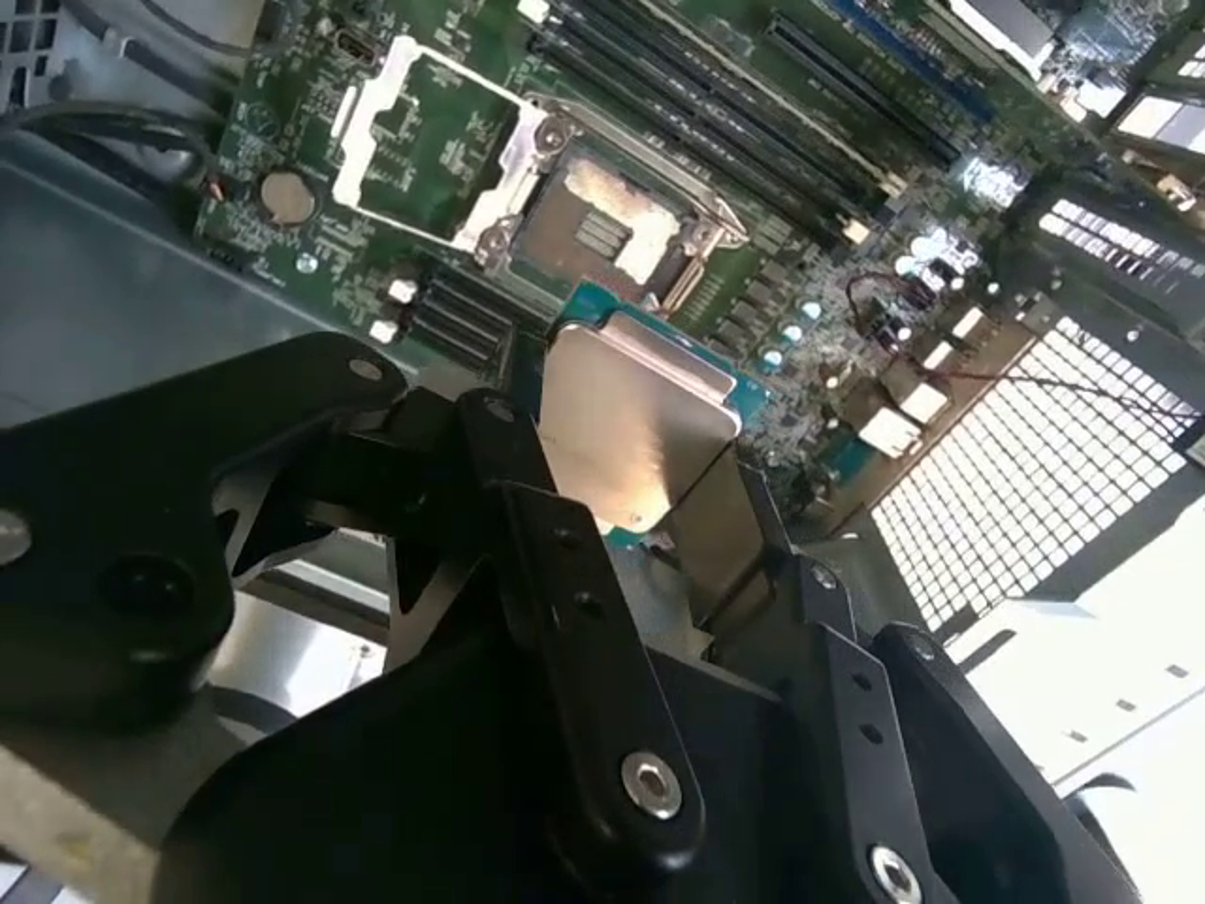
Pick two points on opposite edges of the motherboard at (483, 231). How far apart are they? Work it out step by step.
Physical size ≈ 32.9 cm
Edge pixels: (198, 231), (998, 231)
Apparent size = 998 - 198 = 800 px
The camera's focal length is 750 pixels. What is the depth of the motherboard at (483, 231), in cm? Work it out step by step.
Depth = focal length * physical size / apparent size = 750 * 32.9 / 800 = 30.8 cm
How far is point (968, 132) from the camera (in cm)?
28.4
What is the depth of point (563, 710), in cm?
6.5
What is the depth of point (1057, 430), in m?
0.261
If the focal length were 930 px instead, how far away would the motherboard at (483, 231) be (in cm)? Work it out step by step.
Depth = focal length * physical size / apparent size = 930 * 32.9 / 800 = 38.2 cm
